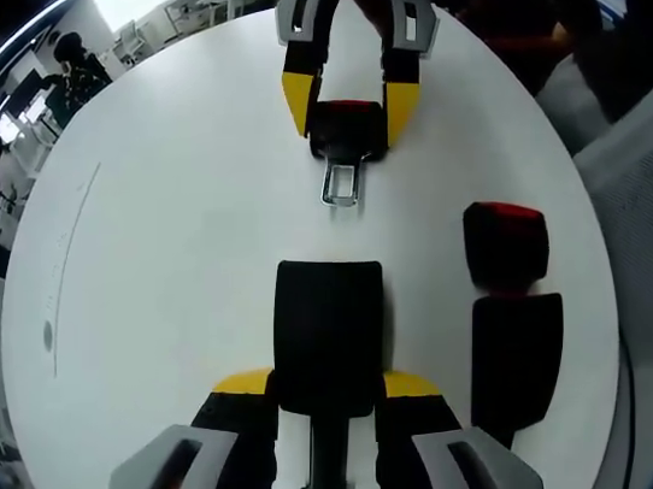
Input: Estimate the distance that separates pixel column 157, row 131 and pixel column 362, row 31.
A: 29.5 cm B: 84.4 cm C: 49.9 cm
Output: A: 29.5 cm
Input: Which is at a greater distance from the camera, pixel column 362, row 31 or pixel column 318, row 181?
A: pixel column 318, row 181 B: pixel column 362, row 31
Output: B: pixel column 362, row 31
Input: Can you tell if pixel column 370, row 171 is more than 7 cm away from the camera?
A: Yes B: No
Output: A: Yes
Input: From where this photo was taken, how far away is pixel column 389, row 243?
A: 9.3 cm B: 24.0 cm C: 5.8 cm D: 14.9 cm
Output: D: 14.9 cm
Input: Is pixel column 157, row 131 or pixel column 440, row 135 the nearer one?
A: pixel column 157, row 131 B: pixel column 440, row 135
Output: B: pixel column 440, row 135
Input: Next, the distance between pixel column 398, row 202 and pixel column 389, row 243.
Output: 2.9 cm
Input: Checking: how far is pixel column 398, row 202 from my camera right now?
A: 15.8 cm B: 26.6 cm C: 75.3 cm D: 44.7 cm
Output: A: 15.8 cm
